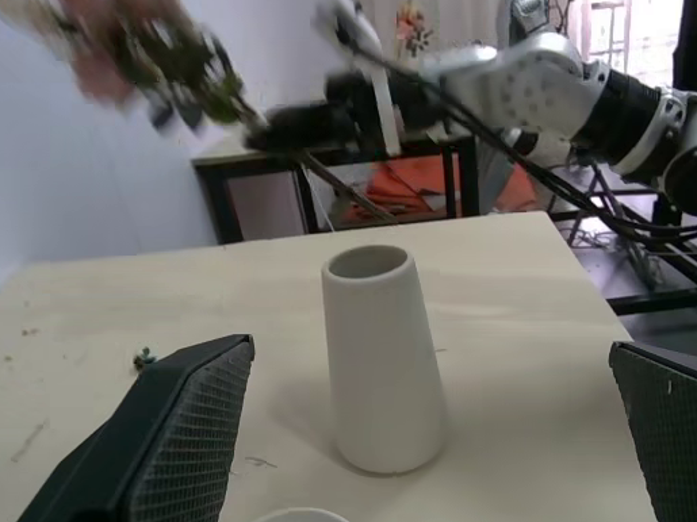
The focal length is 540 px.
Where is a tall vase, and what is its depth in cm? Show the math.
Pixel: (386, 382)
Edge pixels: (375, 247), (394, 472)
Size in pixels = √((394 − 375)² + (472 − 247)²) = 226 px
Actual size ≈ 15.0 cm
Distance from the camera = focal length × actual size ÷ size in pixels = 540 × 15.0 ÷ 226 = 35.8 cm
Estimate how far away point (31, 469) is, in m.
0.410
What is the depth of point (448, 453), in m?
0.378
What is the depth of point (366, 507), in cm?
34.9
